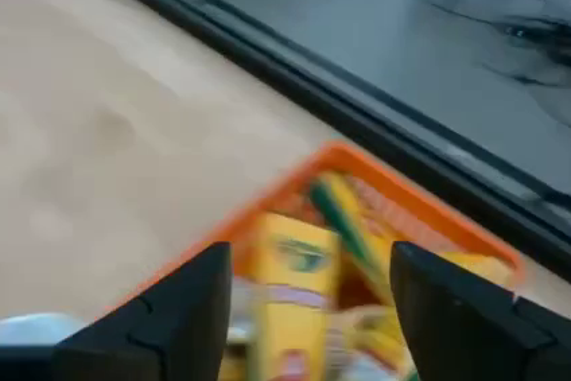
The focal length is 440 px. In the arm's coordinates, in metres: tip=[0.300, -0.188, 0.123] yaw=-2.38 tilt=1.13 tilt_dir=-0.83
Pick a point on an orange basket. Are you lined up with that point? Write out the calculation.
Orange basket: pixel (430, 222)
Going straight down, the gripper lands at: (286, 377)
Offset right in the picture ≈ 0.076 m
Offset up in the picture ≈ 0.078 m
Picture right, in the arm's axes = (cos(yaw), sin(yaw)) = (cos(-2.38), sin(-2.38)) = (-0.724, -0.690)
Picture up, in the arm's axes = (-sin(yaw), cos(yaw)) = (0.690, -0.724)
Move = offset right * picture right + offset up * picture up = 0.076 * (-0.724, -0.690) + 0.078 * (0.690, -0.724) = (-0.001, -0.109) m
Target = tip + move = (0.300, -0.188) + (-0.001, -0.109) = (0.299, -0.297) m
Distance to move = sqrt((-0.001)^2 + (-0.109)^2) = 0.109 m
Lined up (within 0.02 m)? 0.109 >= 0.02, so no
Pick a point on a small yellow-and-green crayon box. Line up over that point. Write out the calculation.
Small yellow-and-green crayon box: pixel (298, 247)
Going straight down, the gripper lands at: (286, 377)
Offset right in the picture ≈ 0.006 m
Offset up in the picture ≈ 0.051 m
Picture right, in the arm's axes = (cos(yaw), sin(yaw)) = (cos(-2.38), sin(-2.38)) = (-0.724, -0.690)
Picture up, in the arm's axes = (-sin(yaw), cos(yaw)) = (0.690, -0.724)
Move = offset right * picture right + offset up * picture up = 0.006 * (-0.724, -0.690) + 0.051 * (0.690, -0.724) = (0.031, -0.041) m
Target = tip + move = (0.300, -0.188) + (0.031, -0.041) = (0.331, -0.229) m
Distance to move = sqrt(0.031^2 + (-0.041)^2) = 0.051 m
Lined up already (within 0.02 m)? 0.051 >= 0.02, so no
